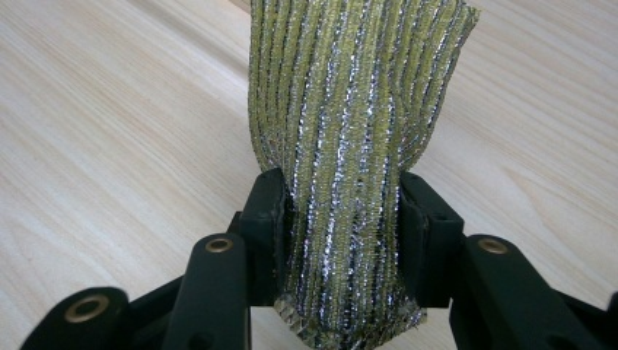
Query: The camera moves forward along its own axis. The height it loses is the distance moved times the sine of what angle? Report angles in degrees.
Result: 72
